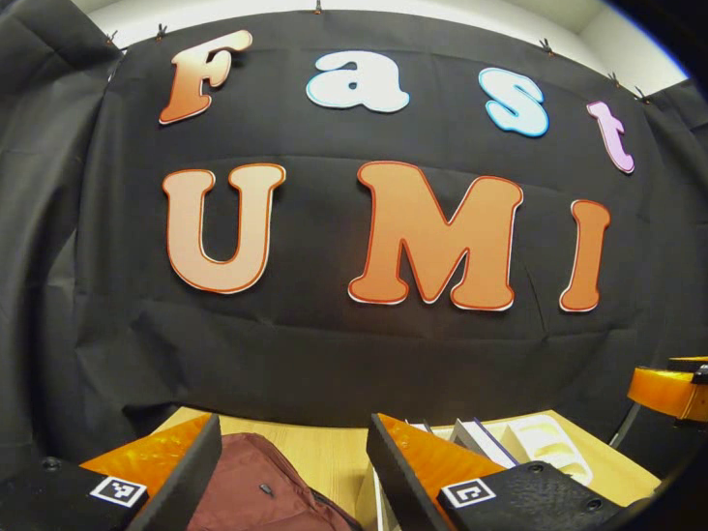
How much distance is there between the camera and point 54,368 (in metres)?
0.419

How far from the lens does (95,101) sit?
0.496 meters

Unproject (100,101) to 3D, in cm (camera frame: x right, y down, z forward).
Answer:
(-64.9, -53.4, 51.0)

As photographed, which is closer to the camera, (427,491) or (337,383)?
(427,491)

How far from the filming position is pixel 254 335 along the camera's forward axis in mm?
613

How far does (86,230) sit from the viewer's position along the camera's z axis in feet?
1.664

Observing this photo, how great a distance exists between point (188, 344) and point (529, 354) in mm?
855

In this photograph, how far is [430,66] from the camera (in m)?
0.576

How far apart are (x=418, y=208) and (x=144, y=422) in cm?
86.0

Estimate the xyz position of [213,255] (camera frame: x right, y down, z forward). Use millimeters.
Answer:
(-287, -25, 588)

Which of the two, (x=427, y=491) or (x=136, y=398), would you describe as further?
(x=136, y=398)

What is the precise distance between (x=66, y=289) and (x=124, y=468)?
27.69 inches

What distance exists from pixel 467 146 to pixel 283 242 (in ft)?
1.518

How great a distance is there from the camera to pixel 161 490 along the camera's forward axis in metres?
0.055

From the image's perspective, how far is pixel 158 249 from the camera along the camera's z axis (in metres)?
0.586

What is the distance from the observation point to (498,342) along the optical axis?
69.2cm

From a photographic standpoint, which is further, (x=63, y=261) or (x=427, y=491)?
(x=63, y=261)
